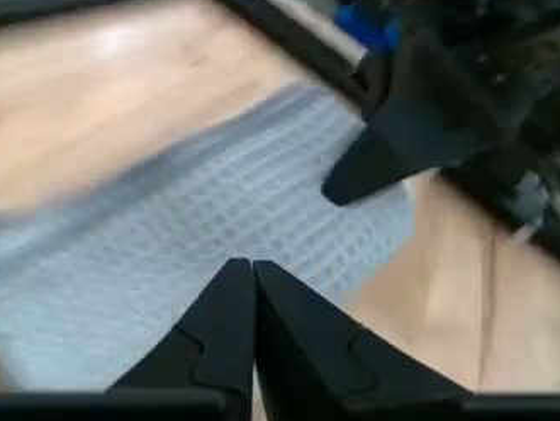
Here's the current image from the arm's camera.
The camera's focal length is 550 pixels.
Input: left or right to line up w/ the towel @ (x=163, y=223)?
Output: Left.
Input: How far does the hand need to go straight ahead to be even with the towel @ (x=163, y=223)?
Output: 0.116m.
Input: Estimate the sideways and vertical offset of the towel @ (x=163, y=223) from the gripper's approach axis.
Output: Left by 0.027m, down by 0.035m.
